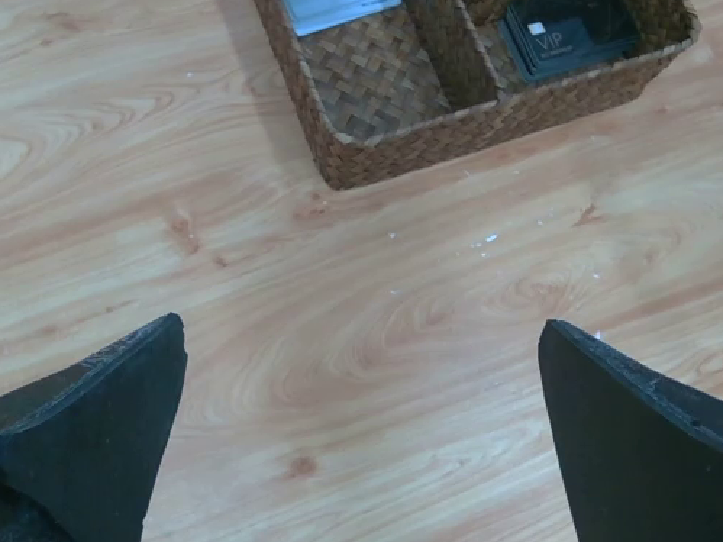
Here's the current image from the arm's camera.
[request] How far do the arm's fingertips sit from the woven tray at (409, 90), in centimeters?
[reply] 34.3 cm
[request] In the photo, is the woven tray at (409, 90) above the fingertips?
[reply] yes
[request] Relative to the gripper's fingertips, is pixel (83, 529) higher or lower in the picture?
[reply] lower
